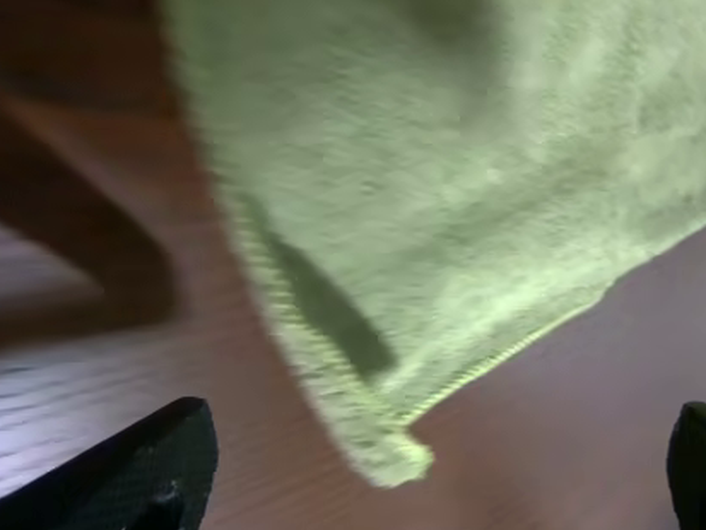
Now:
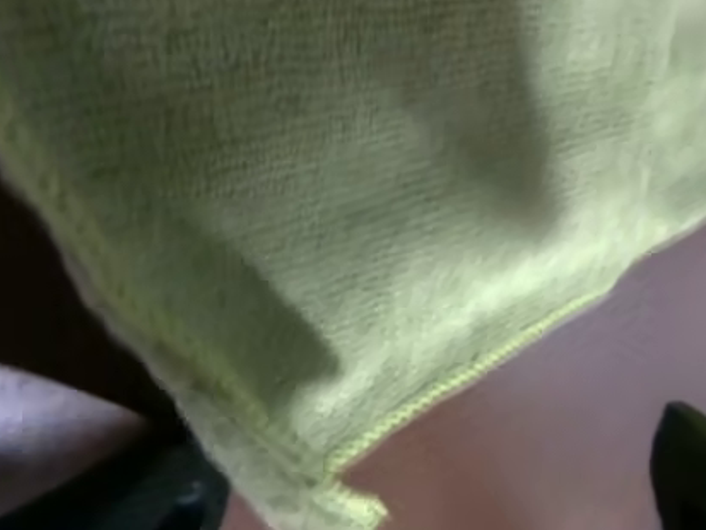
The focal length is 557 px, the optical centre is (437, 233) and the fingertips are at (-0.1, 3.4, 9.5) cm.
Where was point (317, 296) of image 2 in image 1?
[385, 311]
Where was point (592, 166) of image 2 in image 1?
[578, 211]
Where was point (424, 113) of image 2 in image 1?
[459, 185]
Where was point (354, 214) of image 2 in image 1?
[411, 255]
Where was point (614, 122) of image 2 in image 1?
[595, 177]
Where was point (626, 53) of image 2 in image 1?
[602, 127]
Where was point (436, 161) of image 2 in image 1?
[467, 217]
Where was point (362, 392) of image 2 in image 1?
[413, 379]
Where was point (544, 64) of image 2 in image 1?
[539, 141]
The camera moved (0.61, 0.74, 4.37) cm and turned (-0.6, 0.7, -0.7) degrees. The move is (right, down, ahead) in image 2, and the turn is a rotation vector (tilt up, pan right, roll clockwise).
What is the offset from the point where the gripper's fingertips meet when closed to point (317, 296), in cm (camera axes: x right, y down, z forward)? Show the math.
In image 1: (385, 311)
Lens distortion: small
Corrected for the turn = (385, 311) rotated by (0.6, -0.7, 0.7) degrees = (377, 304)
Parallax in x = 377 - 317 = 60 px
Pixels from centre = 377 - 437 = -60 px
Depth = (focal length * move right - pixels from centre * move ahead) / parallax = (557 * 0.61 - (-60) * 4.37) / 60 = (339.77 - (-262.2)) / 60 = 601.97 / 60 = 10.0 cm
Right of the camera = (x - centre x) * depth / focal length = (317 - 437) * 10.0 / 557 = -2.2 cm
Down from the camera = (y - centre y) * depth / focal length = (296 - 233) * 10.0 / 557 = 1.1 cm
Offset = (right, down, depth) - fingertips = (-2.2, 1.1, 10.0) - (-0.1, 3.4, 9.5) = (-2.1, -2.3, 0.5) cm
If I closed now, would that point be between the fingertips? maybe
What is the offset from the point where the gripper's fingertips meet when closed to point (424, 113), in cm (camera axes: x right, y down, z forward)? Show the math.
In image 1: (459, 185)
Lens distortion: small
Corrected for the turn = (459, 185) rotated by (0.6, -0.7, 0.7) degrees = (453, 179)
Parallax in y = 179 - 113 = 66 px
Pixels from centre = 179 - 233 = -54 px
Depth = (focal length * move down - pixels from centre * move ahead) / parallax = (557 * 0.74 - (-54) * 4.37) / 66 = (412.18 - (-235.98)) / 66 = 648.16 / 66 = 9.8 cm
Right of the camera = (x - centre x) * depth / focal length = (424 - 437) * 9.8 / 557 = -0.2 cm
Down from the camera = (y - centre y) * depth / focal length = (113 - 233) * 9.8 / 557 = -2.1 cm
Offset = (right, down, depth) - fingertips = (-0.2, -2.1, 9.8) - (-0.1, 3.4, 9.5) = (-0.1, -5.5, 0.3) cm
If I closed now, would that point be between the fingertips? no
